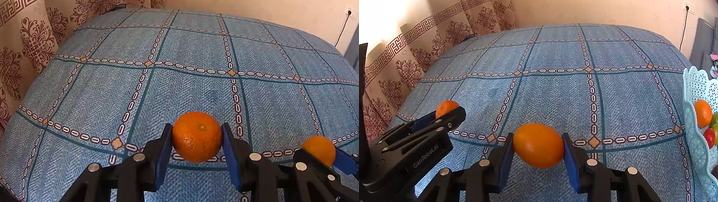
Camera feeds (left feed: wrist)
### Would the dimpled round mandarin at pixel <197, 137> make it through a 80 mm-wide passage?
Yes.

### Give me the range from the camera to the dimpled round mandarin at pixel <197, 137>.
Approx. 101 mm.

